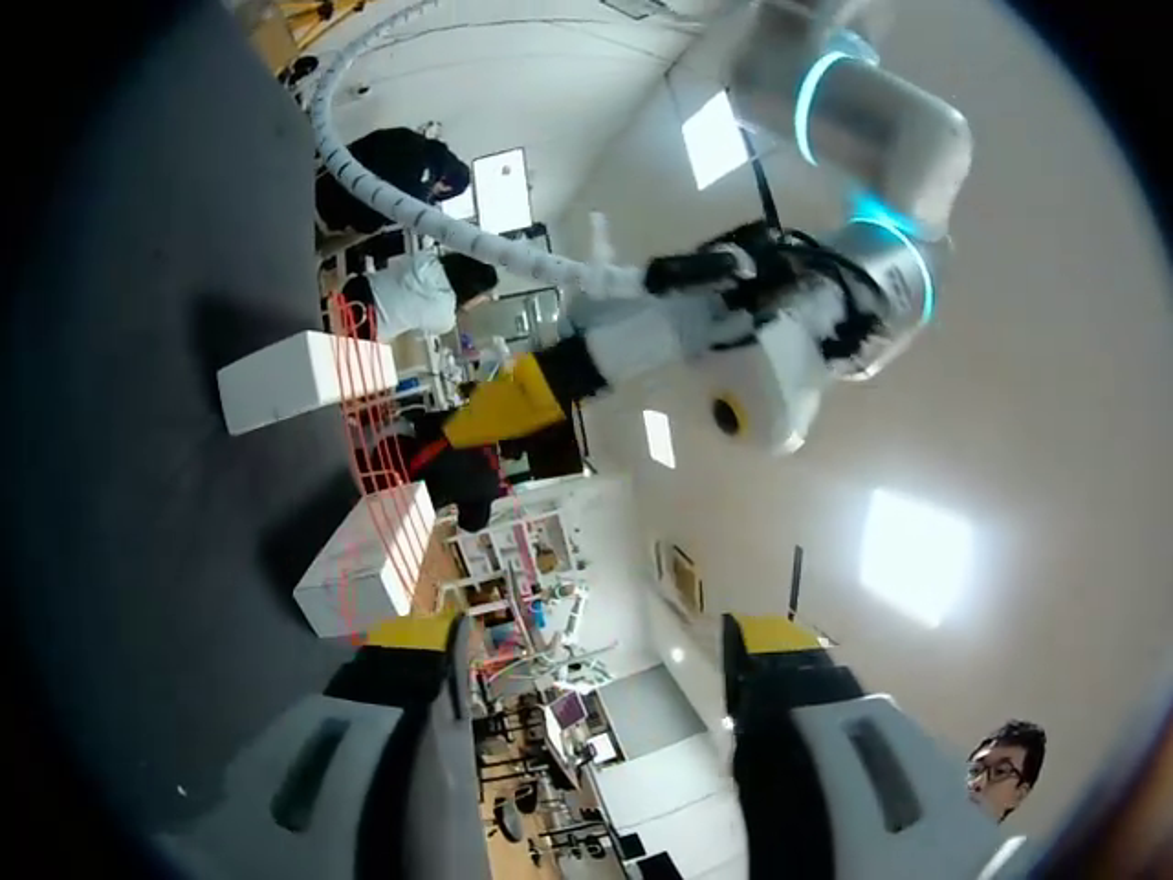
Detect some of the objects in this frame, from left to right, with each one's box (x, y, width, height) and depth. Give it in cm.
white box: [218, 332, 180, 104]; 23.5 cm
white box: [293, 482, 143, 156]; 29.1 cm
white shelf: [447, 502, 132, 86]; 476.9 cm
black office chair: [473, 713, 40, 29]; 206.9 cm
computer monitor: [552, 693, 36, 35]; 220.1 cm
computer monitor: [586, 733, 32, 31]; 432.0 cm

